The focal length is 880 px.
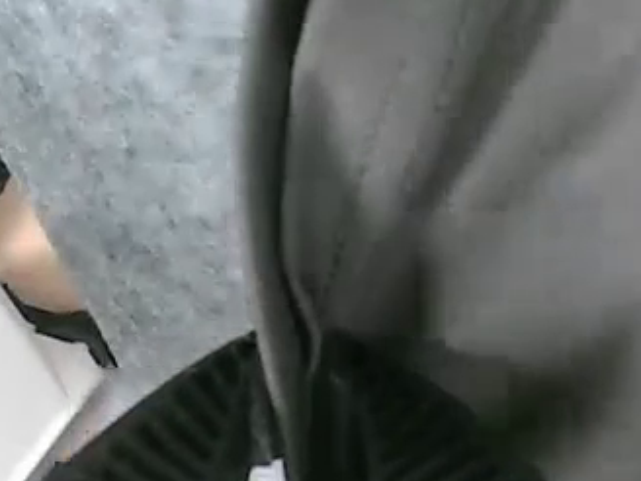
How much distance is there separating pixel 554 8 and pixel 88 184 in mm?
110

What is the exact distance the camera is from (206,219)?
0.187 meters

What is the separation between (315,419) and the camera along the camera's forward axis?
0.130m

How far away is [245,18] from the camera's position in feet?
0.515

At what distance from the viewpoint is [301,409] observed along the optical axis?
0.128m

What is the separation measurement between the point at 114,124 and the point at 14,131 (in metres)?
0.026

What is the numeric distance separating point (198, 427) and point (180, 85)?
82 millimetres

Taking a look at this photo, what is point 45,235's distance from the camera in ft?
0.676

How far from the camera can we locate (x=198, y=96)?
6.70 inches

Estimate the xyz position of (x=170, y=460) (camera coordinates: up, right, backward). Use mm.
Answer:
(-25, -17, -103)

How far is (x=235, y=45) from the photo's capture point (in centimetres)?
16.1

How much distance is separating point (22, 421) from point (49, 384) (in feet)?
0.033

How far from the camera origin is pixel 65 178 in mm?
194

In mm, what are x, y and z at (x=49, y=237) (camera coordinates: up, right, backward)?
(1, -62, -205)

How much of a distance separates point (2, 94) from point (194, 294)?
5.8 cm

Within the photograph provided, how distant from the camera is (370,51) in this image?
0.130 metres

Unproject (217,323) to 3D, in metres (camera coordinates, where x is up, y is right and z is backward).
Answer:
(-0.019, -0.023, -0.202)

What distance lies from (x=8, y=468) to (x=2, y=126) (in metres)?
0.071
